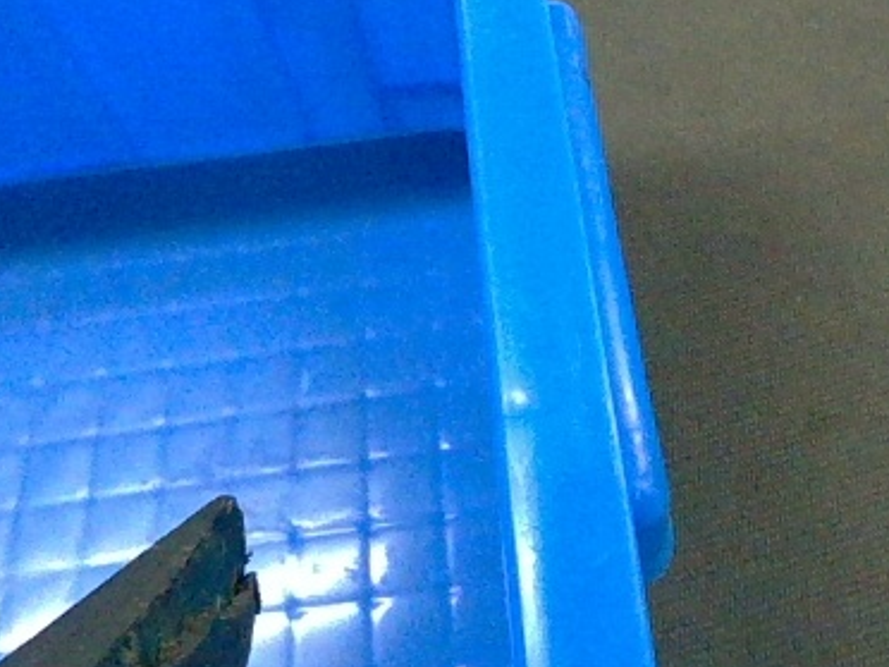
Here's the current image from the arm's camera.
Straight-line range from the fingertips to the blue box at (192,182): 11.7 inches.
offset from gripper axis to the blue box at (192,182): 5.8 inches left, 2.5 inches down.
